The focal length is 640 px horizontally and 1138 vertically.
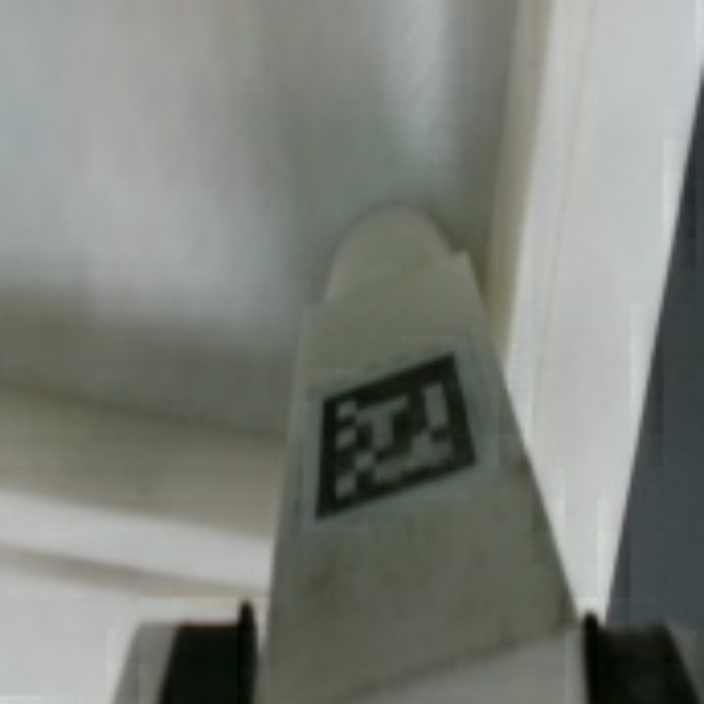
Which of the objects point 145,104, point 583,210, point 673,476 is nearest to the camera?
point 583,210

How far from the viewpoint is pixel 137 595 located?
0.441ft

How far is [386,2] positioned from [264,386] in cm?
5.7

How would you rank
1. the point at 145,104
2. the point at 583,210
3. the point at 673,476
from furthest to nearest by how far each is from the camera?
the point at 673,476
the point at 145,104
the point at 583,210

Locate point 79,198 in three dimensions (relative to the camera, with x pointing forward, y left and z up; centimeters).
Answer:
(14.5, 6.0, 1.9)

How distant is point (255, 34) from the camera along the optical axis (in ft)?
0.454

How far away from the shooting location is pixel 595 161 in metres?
0.118

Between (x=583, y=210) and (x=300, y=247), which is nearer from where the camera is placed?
(x=583, y=210)

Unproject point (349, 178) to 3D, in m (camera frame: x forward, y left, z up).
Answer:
(0.144, 0.000, 0.022)

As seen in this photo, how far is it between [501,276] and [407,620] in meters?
0.078

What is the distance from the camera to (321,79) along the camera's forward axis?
14.0cm

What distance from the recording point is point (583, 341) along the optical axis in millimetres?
124

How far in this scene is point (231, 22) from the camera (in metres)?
0.138

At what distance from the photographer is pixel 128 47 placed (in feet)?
0.455

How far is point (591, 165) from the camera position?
4.63 inches

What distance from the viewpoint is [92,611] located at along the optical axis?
0.441ft

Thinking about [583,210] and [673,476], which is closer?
[583,210]

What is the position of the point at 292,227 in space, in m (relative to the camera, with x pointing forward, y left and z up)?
(0.146, 0.013, 0.016)

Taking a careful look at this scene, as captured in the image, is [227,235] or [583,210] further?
[227,235]

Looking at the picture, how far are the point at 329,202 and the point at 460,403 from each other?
6.4 cm

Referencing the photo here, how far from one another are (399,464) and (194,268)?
0.258 feet
